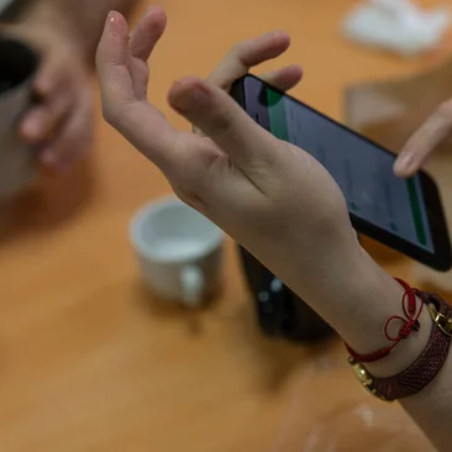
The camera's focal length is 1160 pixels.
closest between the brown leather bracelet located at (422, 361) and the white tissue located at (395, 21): brown leather bracelet
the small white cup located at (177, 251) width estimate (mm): 72
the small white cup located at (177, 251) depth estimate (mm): 768
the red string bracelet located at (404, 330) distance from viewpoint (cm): 58.6
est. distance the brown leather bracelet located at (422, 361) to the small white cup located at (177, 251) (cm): 23.5
